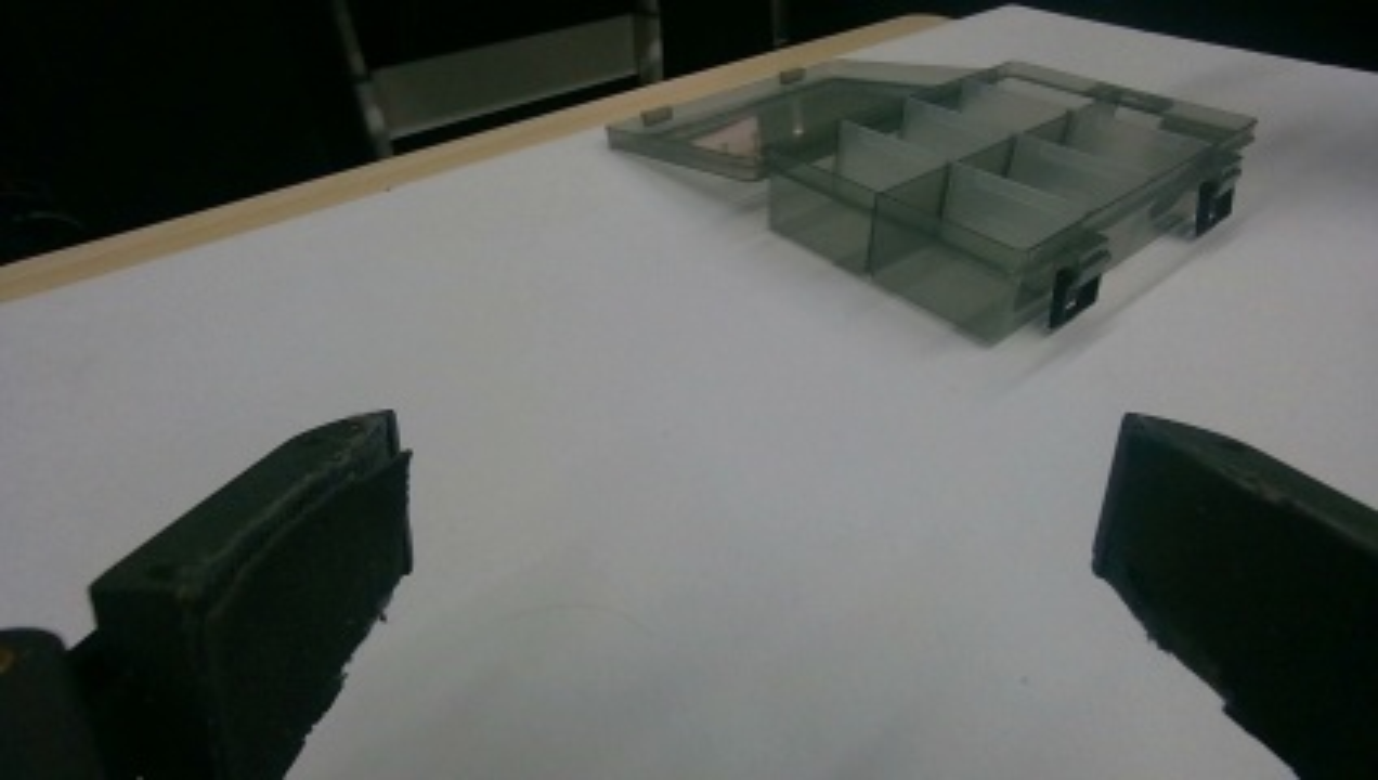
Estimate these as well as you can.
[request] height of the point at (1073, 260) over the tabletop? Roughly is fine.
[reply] 3 cm.
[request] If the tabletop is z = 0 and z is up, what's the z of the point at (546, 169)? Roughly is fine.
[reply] 0 cm.
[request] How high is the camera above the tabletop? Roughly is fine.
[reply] 17 cm.
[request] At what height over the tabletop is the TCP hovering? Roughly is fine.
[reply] 9 cm.
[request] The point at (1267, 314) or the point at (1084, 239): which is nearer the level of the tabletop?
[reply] The point at (1267, 314).
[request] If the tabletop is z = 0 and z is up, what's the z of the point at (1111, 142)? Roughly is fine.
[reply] 3 cm.
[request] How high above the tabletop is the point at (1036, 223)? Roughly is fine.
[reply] 3 cm.
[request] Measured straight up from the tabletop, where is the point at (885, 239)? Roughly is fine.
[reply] 2 cm.
